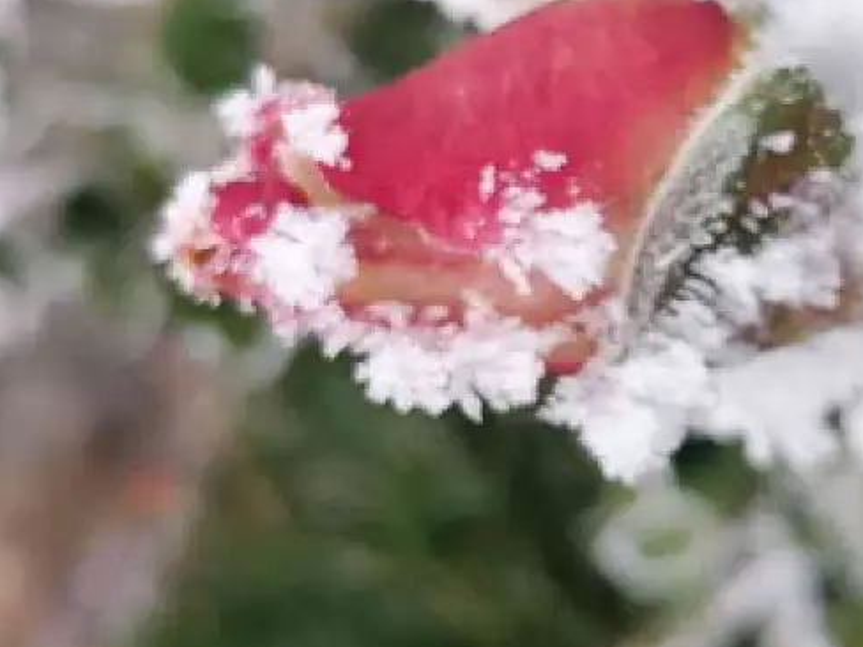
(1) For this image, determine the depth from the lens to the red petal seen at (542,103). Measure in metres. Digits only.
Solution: 0.108
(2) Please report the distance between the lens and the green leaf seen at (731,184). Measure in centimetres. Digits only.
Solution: 11.1
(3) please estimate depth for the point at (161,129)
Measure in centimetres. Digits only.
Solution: 21.0
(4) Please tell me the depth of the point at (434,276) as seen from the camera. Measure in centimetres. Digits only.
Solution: 10.8
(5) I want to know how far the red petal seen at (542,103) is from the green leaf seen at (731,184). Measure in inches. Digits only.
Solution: 0.4
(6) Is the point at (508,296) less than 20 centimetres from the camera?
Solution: Yes
